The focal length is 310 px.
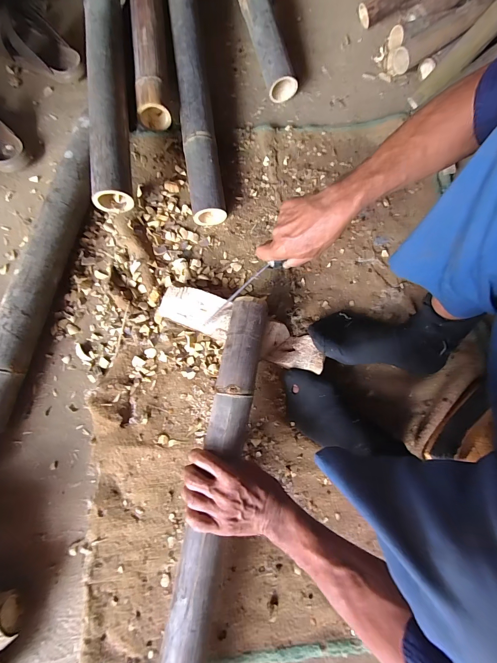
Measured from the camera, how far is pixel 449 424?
0.54 metres

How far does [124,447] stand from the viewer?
515 mm

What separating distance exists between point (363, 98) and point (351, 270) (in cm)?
44.5

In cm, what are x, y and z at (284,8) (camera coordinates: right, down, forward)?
(8.9, -79.1, 75.3)

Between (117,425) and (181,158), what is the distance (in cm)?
55.8

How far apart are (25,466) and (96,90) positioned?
0.66 meters

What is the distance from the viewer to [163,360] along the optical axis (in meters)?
0.56

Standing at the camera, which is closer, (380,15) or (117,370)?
(117,370)

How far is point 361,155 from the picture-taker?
67.8 centimetres

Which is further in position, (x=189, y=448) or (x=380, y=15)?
(x=380, y=15)

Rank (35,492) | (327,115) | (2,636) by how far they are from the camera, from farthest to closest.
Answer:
(327,115)
(35,492)
(2,636)

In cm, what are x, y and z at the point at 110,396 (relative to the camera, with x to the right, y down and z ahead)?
(-23.9, 11.2, 53.2)

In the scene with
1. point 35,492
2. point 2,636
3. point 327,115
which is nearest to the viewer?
point 2,636

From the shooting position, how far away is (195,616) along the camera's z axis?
0.39 metres

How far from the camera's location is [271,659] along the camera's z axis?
1.493 ft

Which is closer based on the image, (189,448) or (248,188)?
(189,448)

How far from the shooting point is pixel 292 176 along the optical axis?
66.6 centimetres

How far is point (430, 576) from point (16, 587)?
59.3cm

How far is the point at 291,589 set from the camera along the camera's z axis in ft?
1.58

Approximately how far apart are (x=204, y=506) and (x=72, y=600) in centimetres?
29.6

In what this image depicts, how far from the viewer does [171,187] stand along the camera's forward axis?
2.120ft

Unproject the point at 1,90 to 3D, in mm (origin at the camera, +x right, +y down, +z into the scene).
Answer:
(-569, -555, 708)

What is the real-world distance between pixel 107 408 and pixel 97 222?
1.210ft
